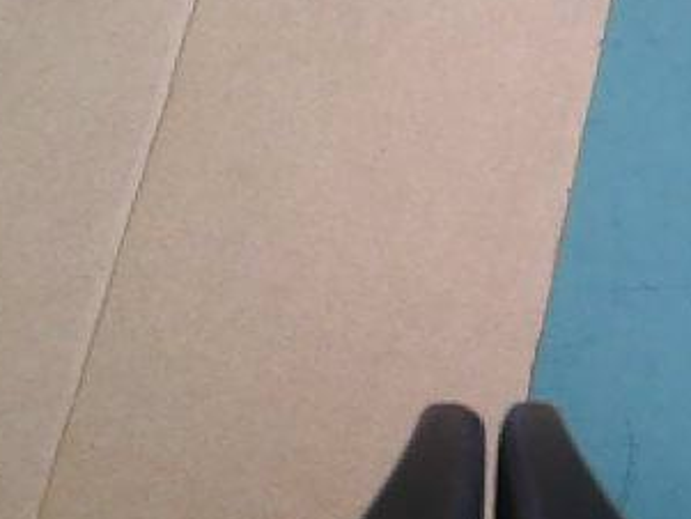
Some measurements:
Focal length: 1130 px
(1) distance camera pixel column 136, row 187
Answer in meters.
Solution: 0.270
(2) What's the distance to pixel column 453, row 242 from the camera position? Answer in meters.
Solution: 0.262
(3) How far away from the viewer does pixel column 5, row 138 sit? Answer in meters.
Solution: 0.274
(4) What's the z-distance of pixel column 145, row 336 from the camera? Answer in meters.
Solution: 0.263
